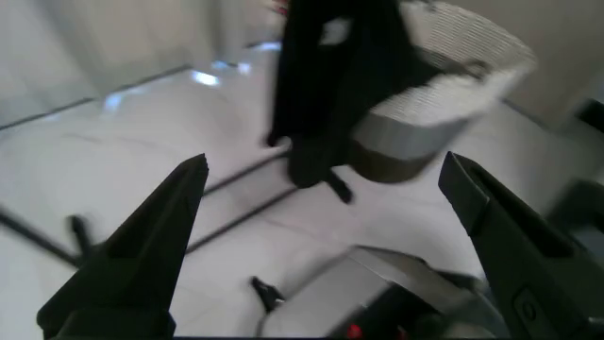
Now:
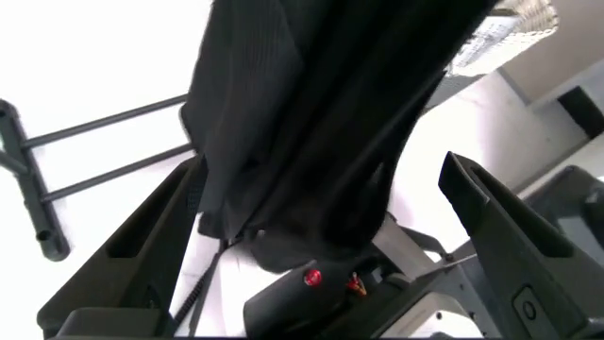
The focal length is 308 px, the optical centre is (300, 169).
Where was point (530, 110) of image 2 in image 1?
[553, 134]
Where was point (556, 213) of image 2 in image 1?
[570, 229]
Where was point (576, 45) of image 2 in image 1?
[573, 67]
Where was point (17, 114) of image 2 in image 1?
[88, 225]
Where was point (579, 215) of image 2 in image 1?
[595, 227]
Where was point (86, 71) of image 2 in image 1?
[138, 179]
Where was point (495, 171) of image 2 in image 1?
[532, 200]
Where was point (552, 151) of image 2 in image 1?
[590, 168]
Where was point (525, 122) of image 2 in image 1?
[549, 145]
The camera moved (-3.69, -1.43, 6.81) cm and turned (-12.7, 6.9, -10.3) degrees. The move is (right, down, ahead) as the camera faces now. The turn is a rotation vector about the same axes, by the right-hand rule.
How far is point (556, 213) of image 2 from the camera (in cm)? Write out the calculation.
Same point in image 1: (570, 229)
Lens distortion: small
With the camera's turn undone = (570, 229) rotated by (12.7, -6.9, 10.3) degrees = (496, 197)
Disparity in x = 496 − 556 = -60 px
Pixels from centre = 496 − 300 = 196 px
Depth = (focal length × move right − pixels from centre × move ahead) ÷ disparity = (308 × (-3.69) − 196 × 6.81) ÷ (-60) = (-1136.52 − 1334.76) ÷ (-60) = -2471.28 ÷ (-60) = 41.2 cm
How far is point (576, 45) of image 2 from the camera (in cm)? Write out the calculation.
Same point in image 1: (573, 67)
Lens distortion: small
With the camera's turn undone = (573, 67) rotated by (12.7, -6.9, 10.3) degrees = (550, 48)
Disparity in x = 550 − 576 = -26 px
Pixels from centre = 550 − 300 = 250 px
Depth = (focal length × move right − pixels from centre × move ahead) ÷ disparity = (308 × (-3.69) − 250 × 6.81) ÷ (-26) = (-1136.52 − 1702.5) ÷ (-26) = -2839.02 ÷ (-26) = 109.2 cm
